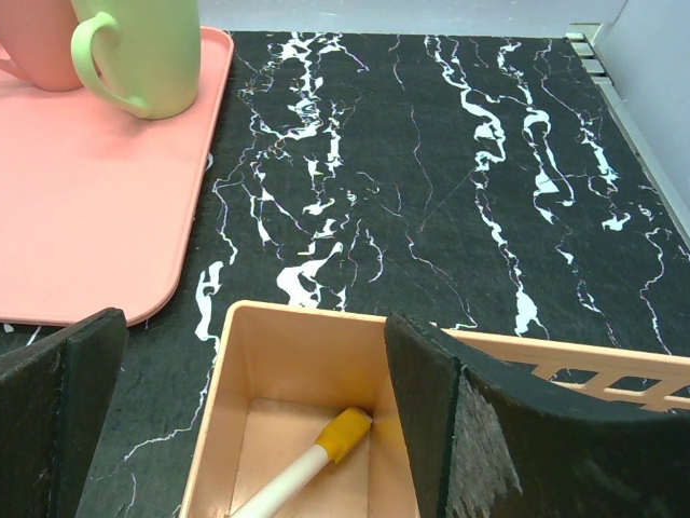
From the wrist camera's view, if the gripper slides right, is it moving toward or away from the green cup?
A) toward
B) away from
B) away from
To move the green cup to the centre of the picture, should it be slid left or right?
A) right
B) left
A) right
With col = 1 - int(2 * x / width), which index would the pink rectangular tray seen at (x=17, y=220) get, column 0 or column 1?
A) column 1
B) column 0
A) column 1
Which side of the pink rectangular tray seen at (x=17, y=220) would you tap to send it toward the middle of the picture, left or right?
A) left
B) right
A) left
